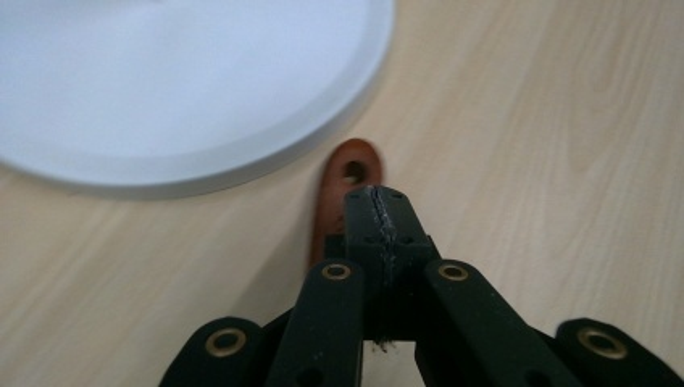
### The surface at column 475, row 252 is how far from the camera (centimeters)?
13.7 cm.

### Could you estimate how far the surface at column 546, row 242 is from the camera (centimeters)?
14.0 cm.

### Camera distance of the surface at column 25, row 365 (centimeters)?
11.1 cm.

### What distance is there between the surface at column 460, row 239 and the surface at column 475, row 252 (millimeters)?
7 mm.

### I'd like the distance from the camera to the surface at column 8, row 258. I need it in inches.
4.8 in.

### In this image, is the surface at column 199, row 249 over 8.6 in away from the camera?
No.

